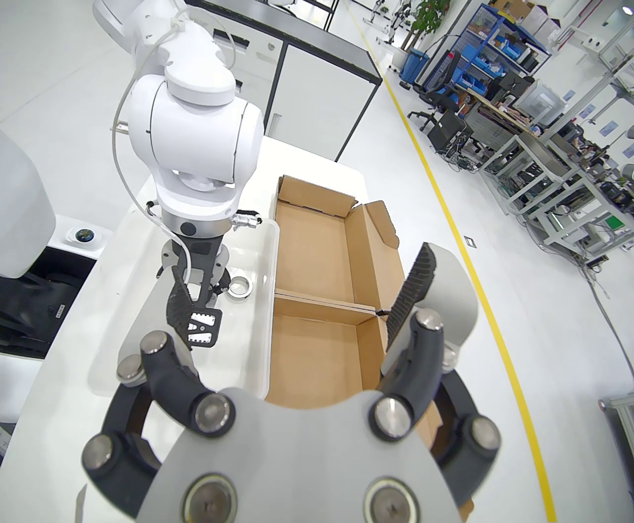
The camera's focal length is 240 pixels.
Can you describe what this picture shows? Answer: An open gripper points at a white table with an open cardboard box and a white tray, where a white robot arm reaches down near a metal ring, in a lab with cluttered workbenches in the background.
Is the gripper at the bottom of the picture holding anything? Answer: No, its two fingers are open with nothing between them.
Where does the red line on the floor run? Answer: The line on the floor is yellow, not red, and it runs along the right side of the white table.
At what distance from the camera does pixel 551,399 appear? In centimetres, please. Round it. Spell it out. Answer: one hundred forty-nine centimetres
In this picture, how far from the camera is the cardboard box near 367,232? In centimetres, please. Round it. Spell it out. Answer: fifty-nine centimetres
